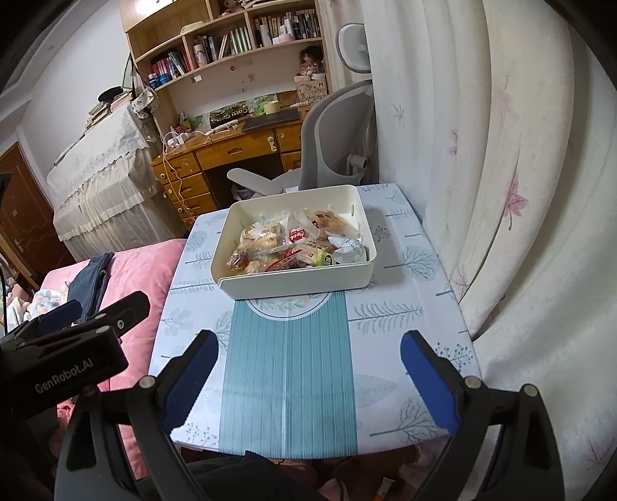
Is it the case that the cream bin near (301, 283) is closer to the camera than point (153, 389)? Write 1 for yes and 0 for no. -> 0
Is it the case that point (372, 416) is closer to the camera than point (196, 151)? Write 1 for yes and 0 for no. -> 1
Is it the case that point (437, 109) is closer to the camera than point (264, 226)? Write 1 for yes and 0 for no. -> 1
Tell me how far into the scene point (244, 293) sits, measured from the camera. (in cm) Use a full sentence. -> The scene depth at point (244, 293) is 46.3 cm.
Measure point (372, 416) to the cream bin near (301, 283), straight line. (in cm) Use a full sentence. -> From point (372, 416) to the cream bin near (301, 283) it is 26.8 cm.
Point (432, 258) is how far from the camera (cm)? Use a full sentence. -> The camera sees point (432, 258) at a depth of 48.3 cm.
